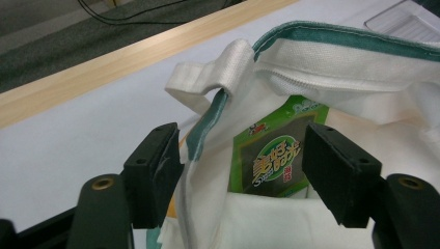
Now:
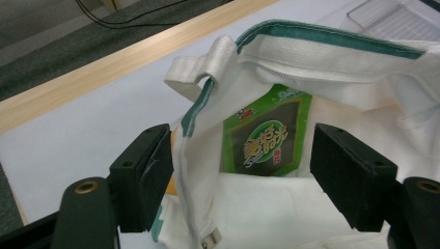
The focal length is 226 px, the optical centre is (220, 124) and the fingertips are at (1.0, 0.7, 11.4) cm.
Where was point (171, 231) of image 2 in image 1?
out of view
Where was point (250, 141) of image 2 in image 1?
[260, 158]
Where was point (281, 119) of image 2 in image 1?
[294, 134]
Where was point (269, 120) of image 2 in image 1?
[281, 135]
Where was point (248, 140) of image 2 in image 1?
[258, 157]
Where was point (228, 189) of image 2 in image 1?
[236, 211]
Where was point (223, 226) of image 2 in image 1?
out of view
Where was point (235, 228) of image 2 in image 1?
out of view
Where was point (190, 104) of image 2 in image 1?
[194, 115]
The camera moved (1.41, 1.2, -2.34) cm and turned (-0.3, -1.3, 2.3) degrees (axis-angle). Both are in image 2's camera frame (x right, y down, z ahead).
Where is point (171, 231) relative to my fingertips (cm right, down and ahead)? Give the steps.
Match in image 1: out of view, so can't triangulate
Estimated depth ≈ 22.9 cm
Right of the camera = (x - centre x) · depth / focal length = (171 - 220) · 22.9 / 226 = -5.0 cm
Down from the camera = (y - centre y) · depth / focal length = (231 - 124) · 22.9 / 226 = 10.8 cm
Offset = (right, down, depth) - fingertips = (-5.0, 10.8, 22.9) - (1.0, 0.7, 11.4) = (-6.0, 10.1, 11.5) cm
Between the fingers? no
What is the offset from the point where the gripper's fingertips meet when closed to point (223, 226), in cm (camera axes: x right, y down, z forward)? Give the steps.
Match in image 1: out of view, so can't triangulate
Estimated depth ≈ 21.1 cm
Right of the camera = (x - centre x) · depth / focal length = (223 - 220) · 21.1 / 226 = 0.3 cm
Down from the camera = (y - centre y) · depth / focal length = (226 - 124) · 21.1 / 226 = 9.5 cm
Offset = (right, down, depth) - fingertips = (0.3, 9.5, 21.1) - (1.0, 0.7, 11.4) = (-0.7, 8.8, 9.7) cm
Between the fingers? no
